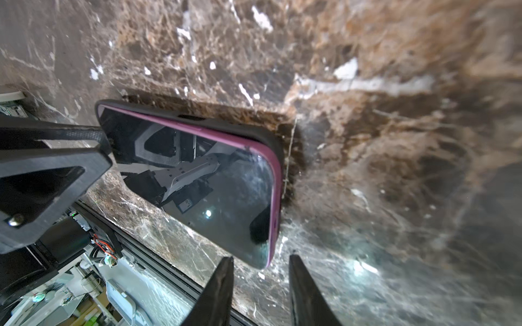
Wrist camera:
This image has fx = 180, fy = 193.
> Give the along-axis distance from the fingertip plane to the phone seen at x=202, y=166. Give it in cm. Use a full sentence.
Projected onto the approach axis, the distance from the fingertips to the phone seen at x=202, y=166 comes to 2.3 centimetres.
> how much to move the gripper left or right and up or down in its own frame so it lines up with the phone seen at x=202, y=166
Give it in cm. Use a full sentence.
The sideways and vertical offset from the gripper's axis to the phone seen at x=202, y=166 is 3.0 centimetres left and 4.2 centimetres up.
